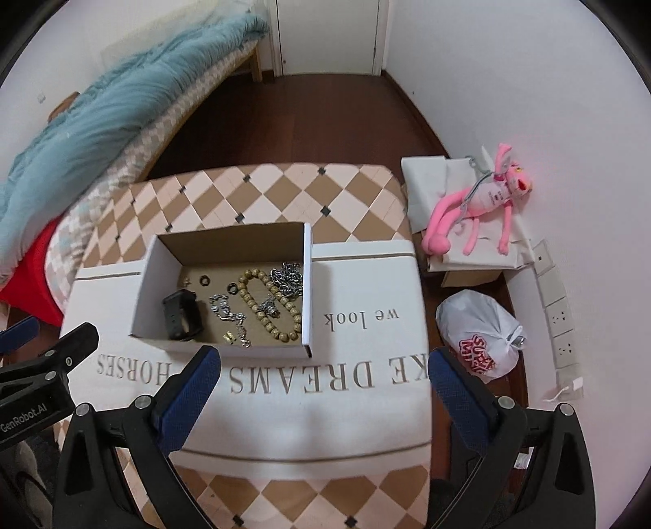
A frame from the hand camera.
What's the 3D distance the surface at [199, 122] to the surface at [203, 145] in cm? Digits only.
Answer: 35.4
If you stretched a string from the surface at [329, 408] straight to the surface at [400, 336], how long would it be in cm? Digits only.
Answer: 10.8
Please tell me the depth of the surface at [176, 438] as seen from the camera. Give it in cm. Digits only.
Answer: 6.2
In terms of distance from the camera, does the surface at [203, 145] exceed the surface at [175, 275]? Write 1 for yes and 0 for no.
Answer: 1
